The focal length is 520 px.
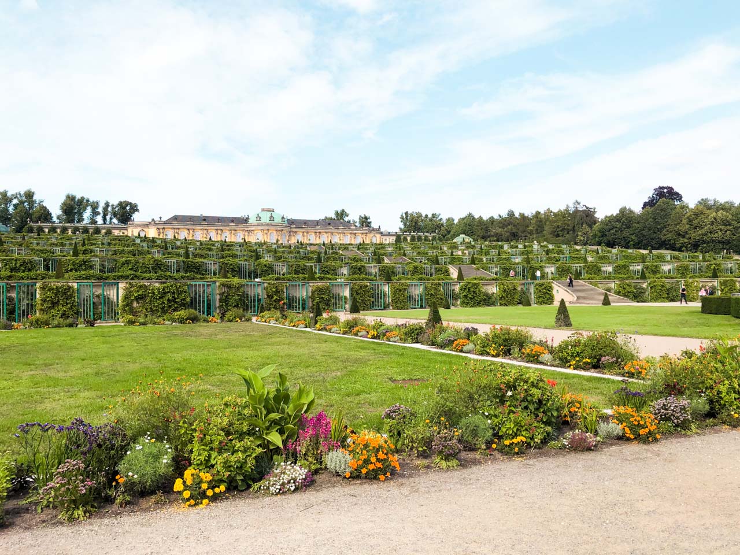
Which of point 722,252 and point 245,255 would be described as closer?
point 245,255

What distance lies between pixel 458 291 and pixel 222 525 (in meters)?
31.1

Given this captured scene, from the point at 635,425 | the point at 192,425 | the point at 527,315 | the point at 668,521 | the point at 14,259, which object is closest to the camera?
the point at 668,521

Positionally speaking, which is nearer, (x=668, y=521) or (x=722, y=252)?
(x=668, y=521)

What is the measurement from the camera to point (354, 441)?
17.8 ft

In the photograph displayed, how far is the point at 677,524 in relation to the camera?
4141mm

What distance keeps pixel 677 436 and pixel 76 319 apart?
2123 cm

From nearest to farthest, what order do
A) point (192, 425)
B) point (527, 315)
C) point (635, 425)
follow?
point (192, 425) → point (635, 425) → point (527, 315)

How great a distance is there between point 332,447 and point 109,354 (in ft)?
30.2

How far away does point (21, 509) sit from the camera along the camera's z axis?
4.48 metres

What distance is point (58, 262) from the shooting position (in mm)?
27688

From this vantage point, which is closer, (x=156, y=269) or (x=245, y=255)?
(x=156, y=269)

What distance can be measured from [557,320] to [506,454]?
13.2 metres

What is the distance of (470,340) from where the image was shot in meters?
13.7

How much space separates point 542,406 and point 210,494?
3.90m

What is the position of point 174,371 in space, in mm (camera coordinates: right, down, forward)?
(-3853, 1855, 10281)

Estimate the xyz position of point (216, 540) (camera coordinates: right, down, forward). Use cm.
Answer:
(-116, 198, 393)

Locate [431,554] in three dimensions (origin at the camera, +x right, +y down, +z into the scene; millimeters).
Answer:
(435, 1953, 3676)

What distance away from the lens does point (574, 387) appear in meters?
9.02

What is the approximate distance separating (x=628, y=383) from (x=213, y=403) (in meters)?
6.03

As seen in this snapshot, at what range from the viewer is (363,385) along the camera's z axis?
9094 millimetres

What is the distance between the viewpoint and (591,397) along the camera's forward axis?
827 centimetres

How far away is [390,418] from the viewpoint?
6.19 meters
